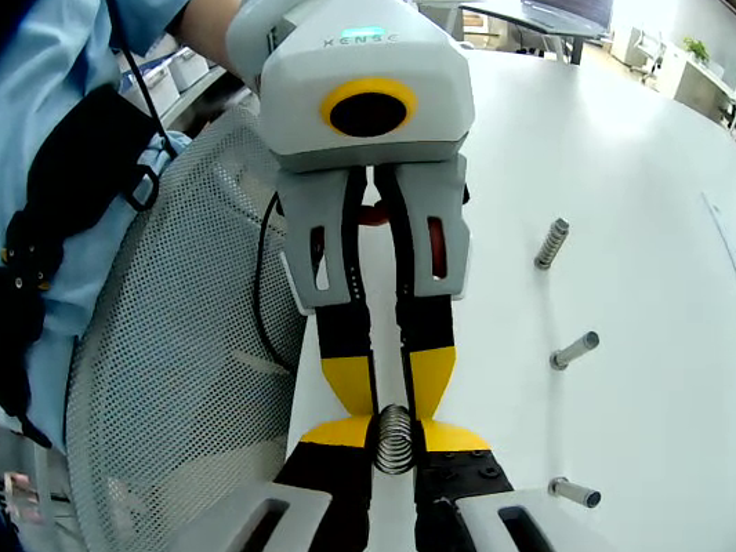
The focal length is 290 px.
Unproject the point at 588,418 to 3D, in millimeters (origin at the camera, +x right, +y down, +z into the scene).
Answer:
(171, 113, 161)

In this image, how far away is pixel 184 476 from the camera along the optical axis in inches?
6.51

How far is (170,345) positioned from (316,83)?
0.22 meters

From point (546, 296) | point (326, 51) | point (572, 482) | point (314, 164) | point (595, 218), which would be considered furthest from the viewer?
point (595, 218)

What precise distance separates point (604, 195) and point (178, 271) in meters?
0.45

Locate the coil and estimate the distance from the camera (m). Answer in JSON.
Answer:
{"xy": [395, 439], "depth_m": 0.098}

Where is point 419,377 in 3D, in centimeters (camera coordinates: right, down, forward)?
(2.2, 4.4, 11.9)

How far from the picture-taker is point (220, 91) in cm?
148.3

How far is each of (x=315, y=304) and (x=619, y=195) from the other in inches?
14.49

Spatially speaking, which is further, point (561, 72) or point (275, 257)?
point (561, 72)

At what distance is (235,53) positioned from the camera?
6.8cm

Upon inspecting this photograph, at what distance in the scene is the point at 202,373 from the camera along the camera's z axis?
20.8 cm

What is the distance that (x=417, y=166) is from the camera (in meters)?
0.12

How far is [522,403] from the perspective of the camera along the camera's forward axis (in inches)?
7.20

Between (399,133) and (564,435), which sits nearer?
(399,133)

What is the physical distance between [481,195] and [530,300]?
0.12 metres

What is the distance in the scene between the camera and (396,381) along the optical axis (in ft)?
0.70

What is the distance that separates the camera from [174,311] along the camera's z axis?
7.84 inches
